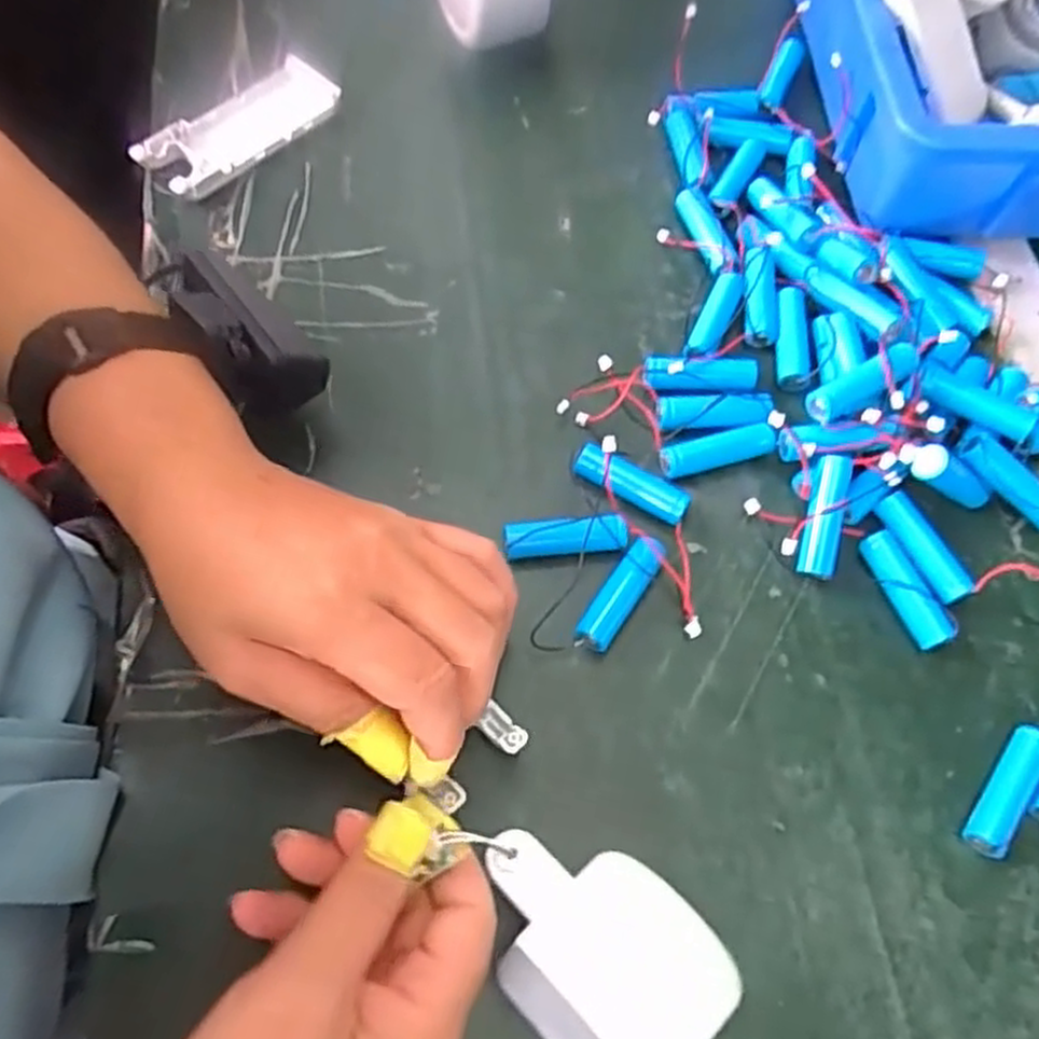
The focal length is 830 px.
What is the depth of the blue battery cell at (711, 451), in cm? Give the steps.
Edge pixels: (660, 465), (777, 437)
Real size ≈ 5.3 cm
Size in the image = √((777 - 660)² + (465 - 437)²) = 120 px
Depth = focal length · real size / size in the image = 830 · 5.3 / 120 = 36.7 cm
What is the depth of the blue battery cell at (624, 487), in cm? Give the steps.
Edge pixels: (576, 454), (686, 513)
Real size ≈ 5.3 cm
Size in the image = √((686 - 576)² + (513 - 454)²) = 125 px
Depth = focal length · real size / size in the image = 830 · 5.3 / 125 = 35.2 cm
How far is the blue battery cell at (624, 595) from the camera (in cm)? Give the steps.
Edge pixels: (656, 540), (586, 646)
Real size ≈ 5.1 cm
Size in the image = √((656 - 586)² + (646 - 540)²) = 127 px
Depth = focal length · real size / size in the image = 830 · 5.1 / 127 = 33.3 cm
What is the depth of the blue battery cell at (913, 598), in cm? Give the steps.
Edge pixels: (872, 533), (944, 645)
Real size ≈ 5.5 cm
Size in the image = √((944 - 872)² + (645 - 533)²) = 133 px
Depth = focal length · real size / size in the image = 830 · 5.5 / 133 = 34.3 cm
